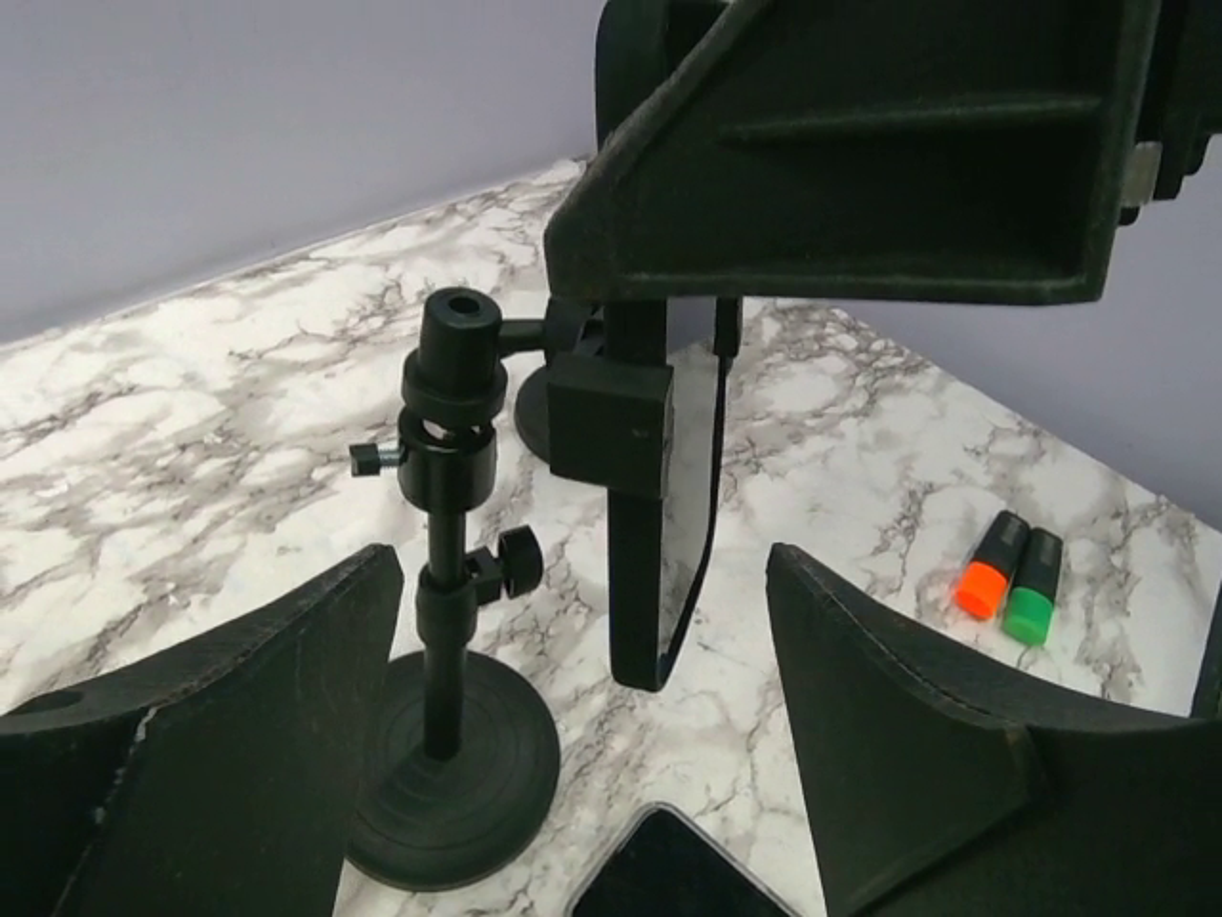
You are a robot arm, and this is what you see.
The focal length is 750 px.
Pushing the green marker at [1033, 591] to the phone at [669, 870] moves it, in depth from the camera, closer
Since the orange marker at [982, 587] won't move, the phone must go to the right in the image to meet it.
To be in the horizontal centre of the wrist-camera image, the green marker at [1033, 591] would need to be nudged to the left.
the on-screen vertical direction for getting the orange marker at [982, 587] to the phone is down
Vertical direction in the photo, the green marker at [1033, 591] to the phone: down.
